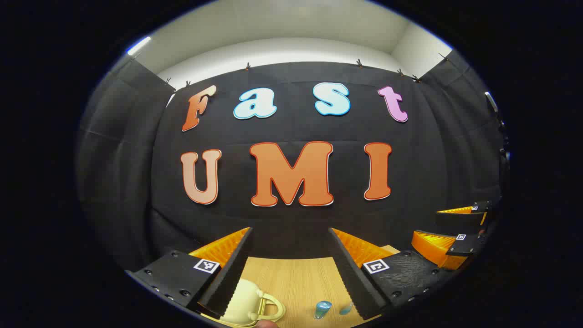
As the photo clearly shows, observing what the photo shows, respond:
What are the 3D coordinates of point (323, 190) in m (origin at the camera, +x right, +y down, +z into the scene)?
(0.151, 0.127, 0.668)

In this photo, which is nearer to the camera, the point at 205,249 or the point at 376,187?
the point at 205,249

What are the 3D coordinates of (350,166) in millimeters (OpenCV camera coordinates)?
(289, 2, 676)

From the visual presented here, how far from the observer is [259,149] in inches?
25.86

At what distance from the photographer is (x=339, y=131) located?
2.219 feet

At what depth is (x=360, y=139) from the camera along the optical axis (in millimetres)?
680

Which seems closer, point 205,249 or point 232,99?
point 205,249

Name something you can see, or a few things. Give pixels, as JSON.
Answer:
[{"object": "handle", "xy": [268, 306]}, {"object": "cream suitcase", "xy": [243, 305]}, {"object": "wooden table", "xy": [291, 278]}]

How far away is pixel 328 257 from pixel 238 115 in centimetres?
100.2

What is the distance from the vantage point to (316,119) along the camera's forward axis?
0.672m

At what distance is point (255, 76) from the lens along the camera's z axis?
0.670 m

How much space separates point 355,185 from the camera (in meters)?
0.678

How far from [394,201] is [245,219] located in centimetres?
79.3

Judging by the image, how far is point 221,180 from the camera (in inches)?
25.57

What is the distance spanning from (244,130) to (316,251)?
80.7 cm

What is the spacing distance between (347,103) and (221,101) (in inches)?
27.10

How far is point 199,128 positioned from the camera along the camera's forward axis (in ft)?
2.161
